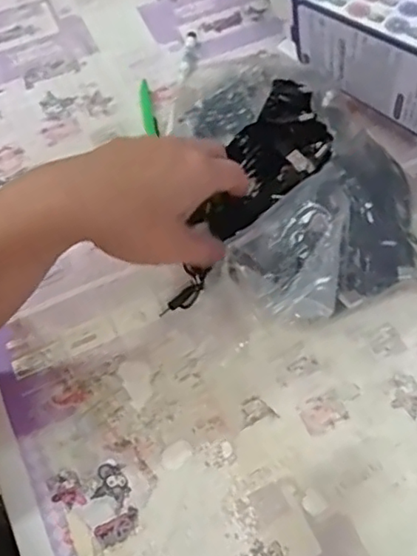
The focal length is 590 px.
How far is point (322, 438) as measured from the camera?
381 mm

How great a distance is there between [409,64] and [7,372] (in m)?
0.344

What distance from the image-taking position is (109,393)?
40.0 centimetres

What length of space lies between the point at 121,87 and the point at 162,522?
1.201ft

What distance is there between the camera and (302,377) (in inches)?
15.82

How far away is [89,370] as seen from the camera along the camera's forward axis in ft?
1.338

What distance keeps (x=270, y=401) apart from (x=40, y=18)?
428mm

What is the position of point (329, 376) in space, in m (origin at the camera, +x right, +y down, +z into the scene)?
(0.084, 0.069, 0.402)

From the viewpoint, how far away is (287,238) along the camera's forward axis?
37.8 centimetres

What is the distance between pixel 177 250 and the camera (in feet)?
1.182

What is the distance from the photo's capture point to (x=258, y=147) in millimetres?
469

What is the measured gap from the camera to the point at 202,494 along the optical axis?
36.8 cm

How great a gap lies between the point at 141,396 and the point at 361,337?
16.0cm

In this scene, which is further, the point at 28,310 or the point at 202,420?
the point at 28,310

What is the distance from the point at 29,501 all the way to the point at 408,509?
0.784 feet

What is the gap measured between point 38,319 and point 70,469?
0.366 ft

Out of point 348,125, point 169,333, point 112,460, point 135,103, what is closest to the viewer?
point 112,460

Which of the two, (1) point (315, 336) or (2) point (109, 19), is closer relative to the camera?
(1) point (315, 336)

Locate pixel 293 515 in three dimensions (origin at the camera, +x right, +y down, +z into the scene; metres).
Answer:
(0.054, 0.149, 0.360)

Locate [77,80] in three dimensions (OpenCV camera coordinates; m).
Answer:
(-0.117, -0.175, 0.535)

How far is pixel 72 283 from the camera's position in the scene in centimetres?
44.2

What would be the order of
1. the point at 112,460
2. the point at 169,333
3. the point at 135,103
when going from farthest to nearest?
1. the point at 135,103
2. the point at 169,333
3. the point at 112,460
